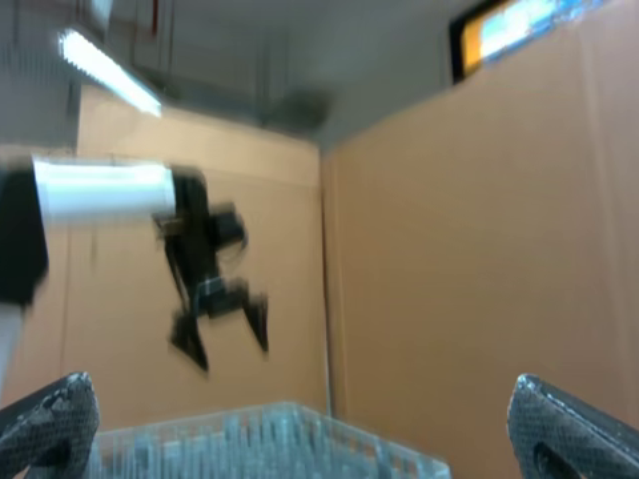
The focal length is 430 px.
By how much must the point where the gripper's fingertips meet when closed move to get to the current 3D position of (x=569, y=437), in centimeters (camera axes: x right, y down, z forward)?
(4.7, 0.0, -1.9)

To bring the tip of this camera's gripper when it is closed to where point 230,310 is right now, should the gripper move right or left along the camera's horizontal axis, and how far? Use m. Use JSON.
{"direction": "left", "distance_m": 0.113}

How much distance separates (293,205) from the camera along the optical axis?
996 millimetres

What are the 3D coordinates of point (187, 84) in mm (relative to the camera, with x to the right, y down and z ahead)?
(-920, -1075, 2944)

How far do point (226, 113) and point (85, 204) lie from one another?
2769 mm

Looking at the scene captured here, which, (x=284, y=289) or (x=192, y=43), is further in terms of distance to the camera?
(x=192, y=43)

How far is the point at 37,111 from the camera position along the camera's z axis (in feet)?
8.42

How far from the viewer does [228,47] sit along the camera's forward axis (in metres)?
2.80

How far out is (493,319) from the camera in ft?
2.27

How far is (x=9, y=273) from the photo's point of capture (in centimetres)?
36.6

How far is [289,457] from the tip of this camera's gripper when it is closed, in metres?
0.77

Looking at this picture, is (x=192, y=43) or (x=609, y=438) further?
(x=192, y=43)

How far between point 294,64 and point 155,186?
8.697ft

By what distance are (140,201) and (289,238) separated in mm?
500

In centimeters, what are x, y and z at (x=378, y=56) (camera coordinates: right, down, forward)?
(38.1, -118.8, 280.9)

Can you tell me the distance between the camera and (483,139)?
0.71 meters

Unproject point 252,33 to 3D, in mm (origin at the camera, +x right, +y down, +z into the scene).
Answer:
(-428, -1303, 2705)

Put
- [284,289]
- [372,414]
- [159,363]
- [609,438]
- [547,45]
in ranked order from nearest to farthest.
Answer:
[609,438]
[547,45]
[159,363]
[372,414]
[284,289]

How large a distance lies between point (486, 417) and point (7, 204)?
70.6 cm

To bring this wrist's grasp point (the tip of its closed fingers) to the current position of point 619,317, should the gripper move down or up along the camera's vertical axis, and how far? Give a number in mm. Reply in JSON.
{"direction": "down", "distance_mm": 65}

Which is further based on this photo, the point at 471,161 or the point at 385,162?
the point at 385,162

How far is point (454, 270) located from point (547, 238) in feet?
0.53

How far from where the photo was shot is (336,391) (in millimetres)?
977

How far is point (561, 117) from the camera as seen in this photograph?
24.42 inches

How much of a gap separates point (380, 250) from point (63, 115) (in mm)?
2609

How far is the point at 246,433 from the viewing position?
0.81 metres

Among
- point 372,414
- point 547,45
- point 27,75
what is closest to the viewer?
point 547,45
